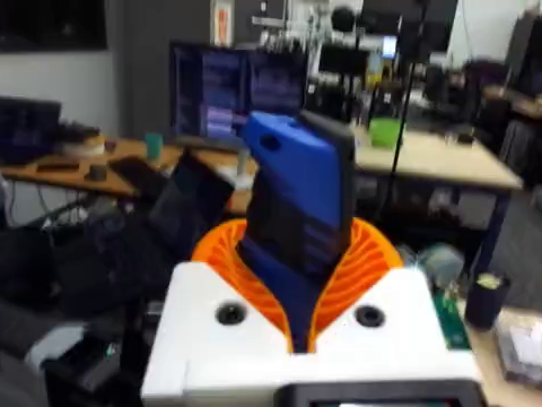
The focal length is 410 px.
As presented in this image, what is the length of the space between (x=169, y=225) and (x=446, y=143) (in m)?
2.293

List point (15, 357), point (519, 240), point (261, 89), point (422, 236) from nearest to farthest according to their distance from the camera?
point (15, 357)
point (261, 89)
point (422, 236)
point (519, 240)

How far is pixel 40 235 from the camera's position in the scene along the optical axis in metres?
1.841

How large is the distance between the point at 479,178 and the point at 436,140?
31.94 inches

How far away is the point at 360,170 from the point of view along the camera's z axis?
2.095 metres

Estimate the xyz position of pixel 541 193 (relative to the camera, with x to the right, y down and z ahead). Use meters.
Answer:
(2.450, -0.087, 3.647)

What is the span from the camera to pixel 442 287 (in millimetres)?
1005

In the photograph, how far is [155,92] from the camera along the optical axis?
3.123 metres

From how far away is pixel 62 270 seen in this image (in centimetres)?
91.8

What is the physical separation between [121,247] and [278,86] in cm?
78.6

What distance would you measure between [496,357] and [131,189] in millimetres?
1262

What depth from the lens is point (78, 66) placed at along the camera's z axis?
9.237ft

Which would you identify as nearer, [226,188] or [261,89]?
[226,188]

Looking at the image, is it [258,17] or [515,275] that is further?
[258,17]

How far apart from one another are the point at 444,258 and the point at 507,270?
1943 mm

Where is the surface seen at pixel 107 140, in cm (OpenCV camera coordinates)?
(-79.0, -30.5, 203.5)

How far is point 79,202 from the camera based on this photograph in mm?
3067

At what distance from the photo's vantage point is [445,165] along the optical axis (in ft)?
7.182

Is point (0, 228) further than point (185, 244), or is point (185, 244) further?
point (0, 228)

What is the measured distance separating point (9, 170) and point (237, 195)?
93.5 centimetres

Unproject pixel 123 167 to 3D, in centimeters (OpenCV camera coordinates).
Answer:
(-60.2, -14.6, 171.7)

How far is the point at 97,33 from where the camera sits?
2.917 m

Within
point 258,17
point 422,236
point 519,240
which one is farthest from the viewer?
point 258,17
